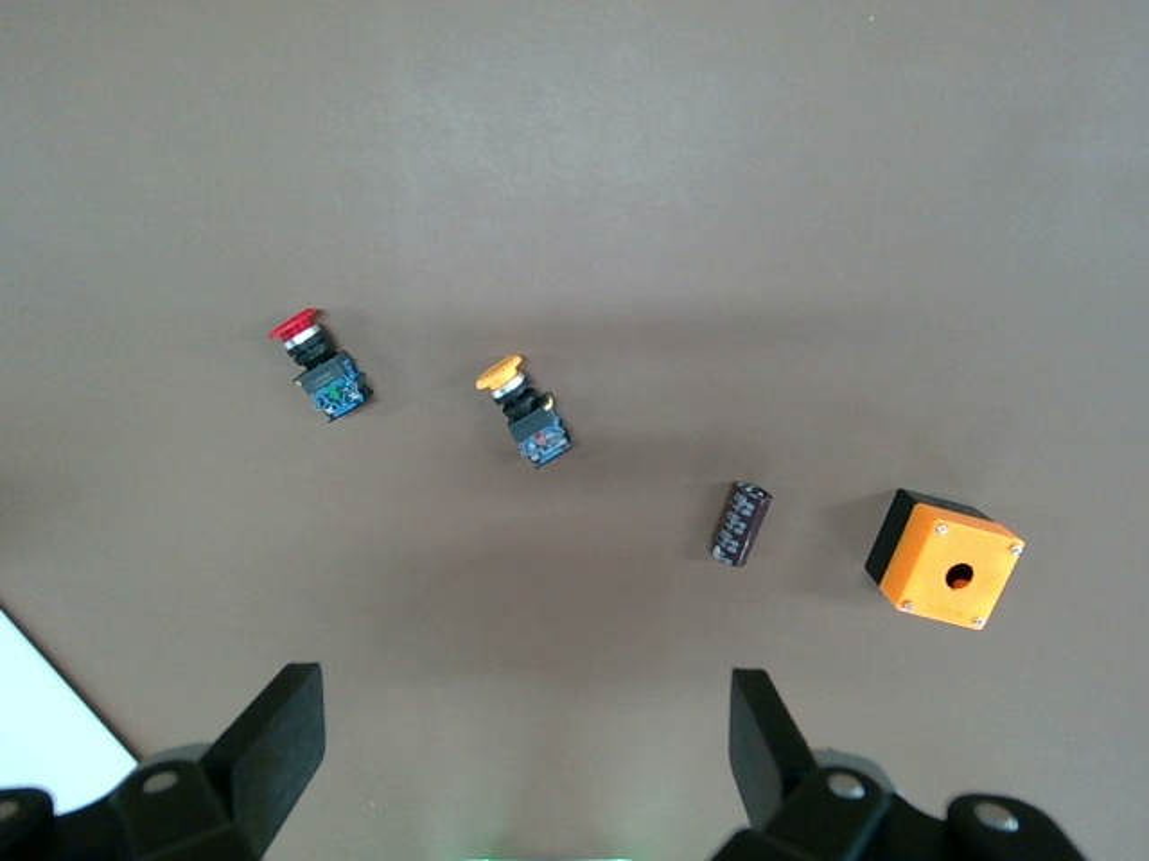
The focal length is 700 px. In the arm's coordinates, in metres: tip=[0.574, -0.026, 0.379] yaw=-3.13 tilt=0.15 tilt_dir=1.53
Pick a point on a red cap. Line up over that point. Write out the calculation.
Red cap: pixel (300, 321)
Going straight down, the gripper lands at: (562, 383)
Error right in the picture ~ -0.185 m
Error up in the picture ~ 0.051 m
Picture right, in the arm's axes = (cos(yaw), sin(yaw)) = (cos(-3.13), sin(-3.13)) = (-1.000, -0.012)
Picture up, in the arm's axes = (-sin(yaw), cos(yaw)) = (0.012, -1.000)
Move = error right * picture right + error up * picture up = -0.185 * (-1.000, -0.012) + 0.051 * (0.012, -1.000) = (0.186, -0.049) m
Target = tip + move = (0.574, -0.026) + (0.186, -0.049) = (0.760, -0.075) m
Length of the move = sqrt(0.186**2 + (-0.049)**2) = 0.192 m
Already lined up (within 0.02 m)? 0.192 >= 0.02, so no
